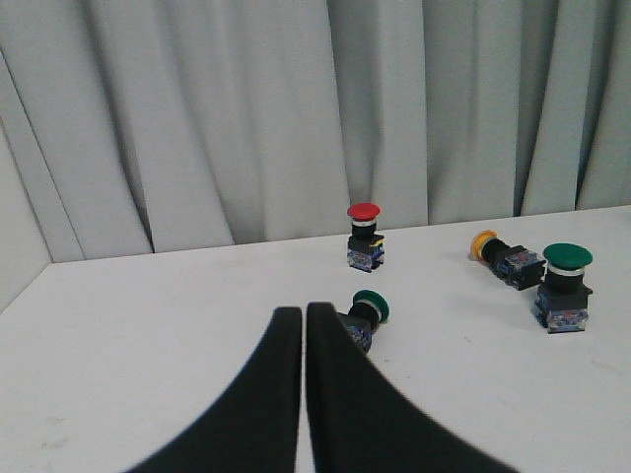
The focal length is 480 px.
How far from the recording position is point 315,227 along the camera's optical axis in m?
0.69

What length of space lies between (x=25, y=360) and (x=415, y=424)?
1.765 ft

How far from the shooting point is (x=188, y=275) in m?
0.62

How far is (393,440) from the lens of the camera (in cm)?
6.5

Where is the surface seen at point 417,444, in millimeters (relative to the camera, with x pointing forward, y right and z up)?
(64, 13, -30)

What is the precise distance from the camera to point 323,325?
104 millimetres

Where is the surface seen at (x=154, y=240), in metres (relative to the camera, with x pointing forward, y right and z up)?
(0.682, -0.227, -0.037)

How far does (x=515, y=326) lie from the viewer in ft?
1.51

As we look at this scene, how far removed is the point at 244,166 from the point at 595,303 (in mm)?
439

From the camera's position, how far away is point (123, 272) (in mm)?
644

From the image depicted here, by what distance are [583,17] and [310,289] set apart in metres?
0.44

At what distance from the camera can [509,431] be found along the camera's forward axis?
1.158 ft

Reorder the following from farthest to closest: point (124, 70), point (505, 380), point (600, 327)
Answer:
1. point (124, 70)
2. point (600, 327)
3. point (505, 380)

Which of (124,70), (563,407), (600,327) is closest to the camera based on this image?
(563,407)

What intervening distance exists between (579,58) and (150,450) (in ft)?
2.00

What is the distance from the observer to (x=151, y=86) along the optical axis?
0.58 metres

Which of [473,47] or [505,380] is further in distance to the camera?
[473,47]

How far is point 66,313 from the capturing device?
0.56m

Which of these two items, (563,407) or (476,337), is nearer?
(563,407)

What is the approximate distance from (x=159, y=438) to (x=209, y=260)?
0.953ft

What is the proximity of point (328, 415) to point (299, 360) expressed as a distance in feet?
0.08

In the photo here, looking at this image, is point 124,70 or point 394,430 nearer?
point 394,430

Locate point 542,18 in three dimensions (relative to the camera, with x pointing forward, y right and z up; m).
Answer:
(0.576, 0.268, 0.232)
